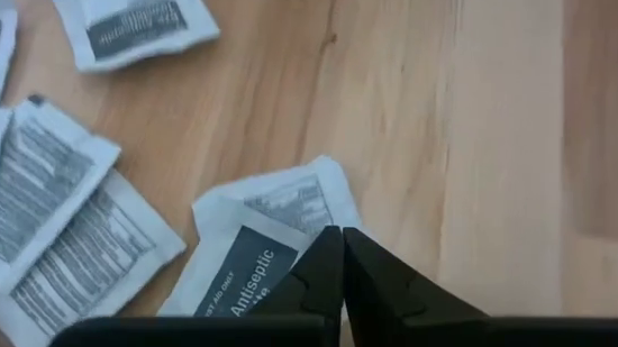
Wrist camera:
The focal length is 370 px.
Could you work out the distance between the antiseptic packet seen at x=242, y=279 and pixel x=298, y=288?
Estimated: 0.053 m.
Please compare pixel x=583, y=183 and pixel x=298, y=288 and say which is nearer to the camera.
Pixel x=298, y=288 is closest.
What depth would a depth sensor at the camera report for the antiseptic packet seen at x=242, y=279?
0.116 m.
